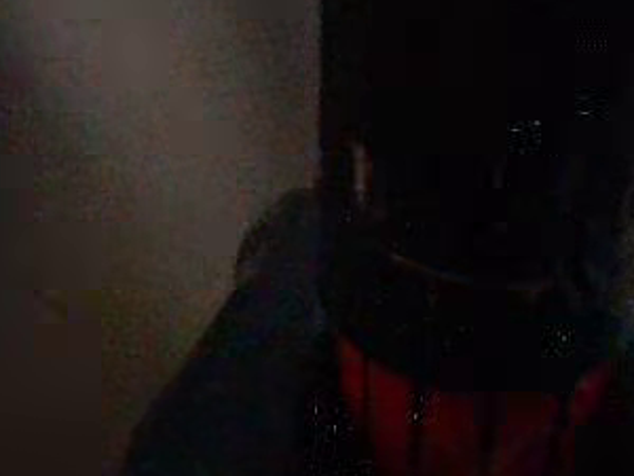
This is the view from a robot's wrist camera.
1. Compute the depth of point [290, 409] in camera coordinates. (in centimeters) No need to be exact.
Its depth is about 6 centimeters.
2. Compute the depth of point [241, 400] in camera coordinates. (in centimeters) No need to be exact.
Its depth is about 6 centimeters.
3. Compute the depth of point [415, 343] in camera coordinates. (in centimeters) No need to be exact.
Its depth is about 6 centimeters.
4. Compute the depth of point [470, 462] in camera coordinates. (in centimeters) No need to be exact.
Its depth is about 6 centimeters.
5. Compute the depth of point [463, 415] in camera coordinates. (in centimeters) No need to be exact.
Its depth is about 6 centimeters.
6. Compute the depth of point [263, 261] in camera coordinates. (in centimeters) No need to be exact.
Its depth is about 8 centimeters.
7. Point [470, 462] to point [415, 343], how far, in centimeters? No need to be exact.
I'd say 1 centimeter.
